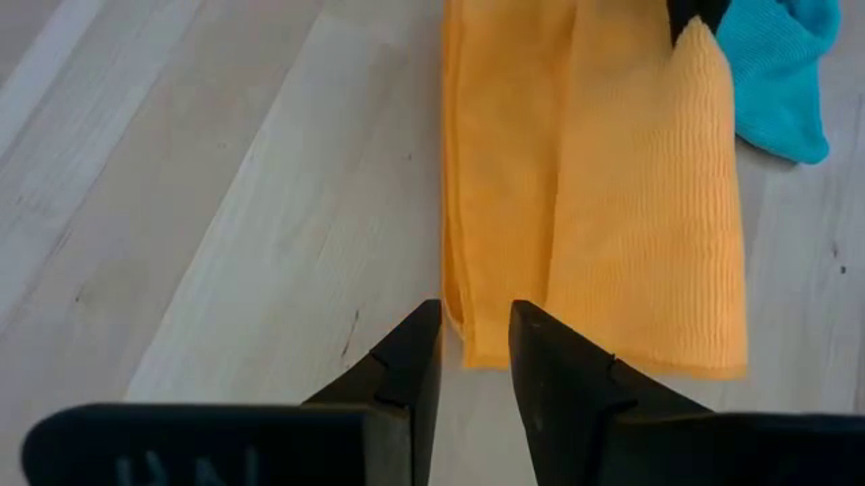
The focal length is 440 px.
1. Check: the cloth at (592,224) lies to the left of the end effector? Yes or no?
No.
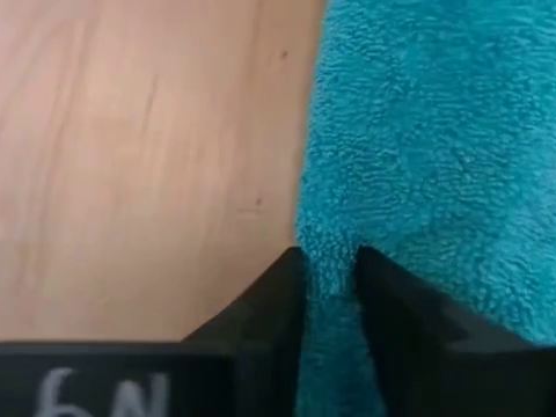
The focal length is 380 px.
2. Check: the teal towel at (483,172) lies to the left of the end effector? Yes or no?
No.
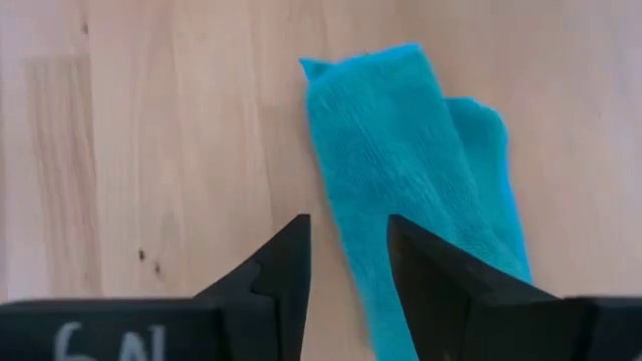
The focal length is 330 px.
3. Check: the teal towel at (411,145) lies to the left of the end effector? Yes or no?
No.
